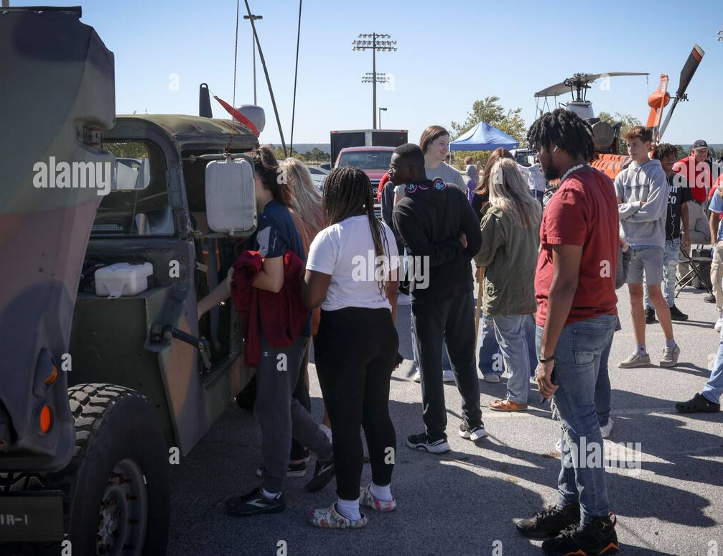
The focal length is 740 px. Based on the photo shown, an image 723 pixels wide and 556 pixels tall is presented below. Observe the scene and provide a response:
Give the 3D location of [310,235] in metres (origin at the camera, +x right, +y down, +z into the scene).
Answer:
(-0.32, -0.26, 4.68)

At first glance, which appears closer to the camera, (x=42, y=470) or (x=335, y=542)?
(x=42, y=470)

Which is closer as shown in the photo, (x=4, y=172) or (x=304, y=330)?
(x=4, y=172)

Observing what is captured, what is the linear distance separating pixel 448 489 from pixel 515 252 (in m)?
2.08

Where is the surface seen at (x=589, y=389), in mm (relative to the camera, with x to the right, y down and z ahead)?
(1119, 549, 3591)

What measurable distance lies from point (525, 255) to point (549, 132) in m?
2.24

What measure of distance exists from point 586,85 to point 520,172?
23919mm

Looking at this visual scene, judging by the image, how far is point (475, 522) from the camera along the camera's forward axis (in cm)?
403

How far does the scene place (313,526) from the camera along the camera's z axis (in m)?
4.04

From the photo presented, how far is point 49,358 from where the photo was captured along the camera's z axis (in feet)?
7.93

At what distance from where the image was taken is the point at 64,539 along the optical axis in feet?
7.87

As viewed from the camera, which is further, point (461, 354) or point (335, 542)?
point (461, 354)

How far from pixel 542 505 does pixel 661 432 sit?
1.61m

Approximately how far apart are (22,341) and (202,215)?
2.82 m

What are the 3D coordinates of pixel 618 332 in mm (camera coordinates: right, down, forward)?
(2961, 632, 8420)

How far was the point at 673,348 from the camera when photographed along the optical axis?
700cm

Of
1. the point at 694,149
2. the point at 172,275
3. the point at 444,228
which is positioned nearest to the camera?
the point at 172,275

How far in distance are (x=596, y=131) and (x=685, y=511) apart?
848cm

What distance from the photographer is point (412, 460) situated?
16.3 feet

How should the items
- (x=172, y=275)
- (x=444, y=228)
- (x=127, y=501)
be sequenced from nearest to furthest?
(x=127, y=501), (x=172, y=275), (x=444, y=228)

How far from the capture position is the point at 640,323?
6818 mm

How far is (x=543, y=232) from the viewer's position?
3600mm

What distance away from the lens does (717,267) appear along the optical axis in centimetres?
810
